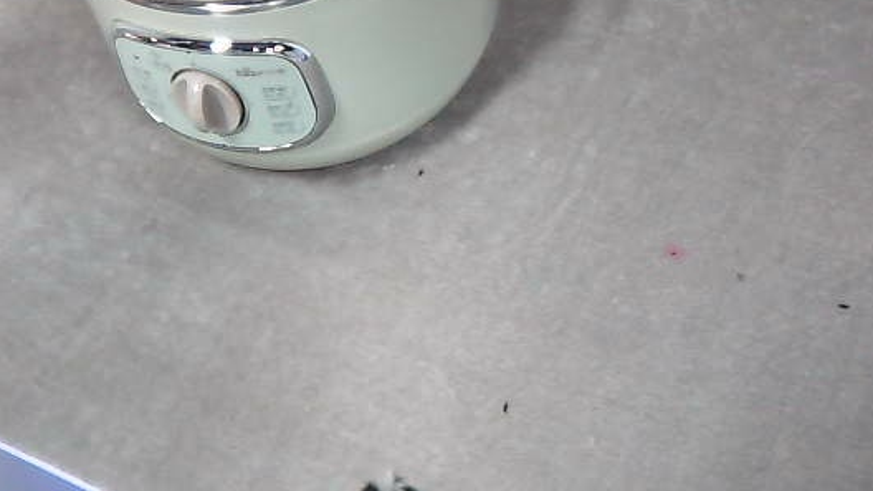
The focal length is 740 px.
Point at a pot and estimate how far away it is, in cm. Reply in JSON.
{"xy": [349, 61], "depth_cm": 38.3}
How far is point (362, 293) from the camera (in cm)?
43.3
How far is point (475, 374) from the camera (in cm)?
40.4
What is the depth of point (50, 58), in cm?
54.1
